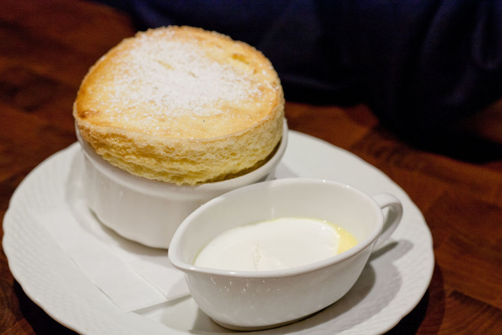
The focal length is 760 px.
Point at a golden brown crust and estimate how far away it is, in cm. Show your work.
Location: (182, 105)
Edge pixels: (75, 103), (283, 108)
Apparent size = sqrt((283 - 75)**2 + (108 - 103)**2) = 208 px
Physical size ~ 9.6 cm
Depth = focal length * physical size / apparent size = 760 * 9.6 / 208 = 35.1 cm
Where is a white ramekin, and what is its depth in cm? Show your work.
Location: (153, 196)
Edge pixels: (88, 204), (272, 177)
Apparent size = sqrt((272 - 88)**2 + (204 - 177)**2) = 186 px
Physical size ~ 8.5 cm
Depth = focal length * physical size / apparent size = 760 * 8.5 / 186 = 34.7 cm
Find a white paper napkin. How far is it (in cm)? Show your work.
Location: (110, 253)
Edge pixels: (55, 205), (167, 300)
Apparent size = sqrt((167 - 55)**2 + (300 - 205)**2) = 147 px
Physical size ~ 6.9 cm
Depth = focal length * physical size / apparent size = 760 * 6.9 / 147 = 35.7 cm
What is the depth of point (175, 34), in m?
0.41
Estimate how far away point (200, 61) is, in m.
0.39
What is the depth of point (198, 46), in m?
0.40
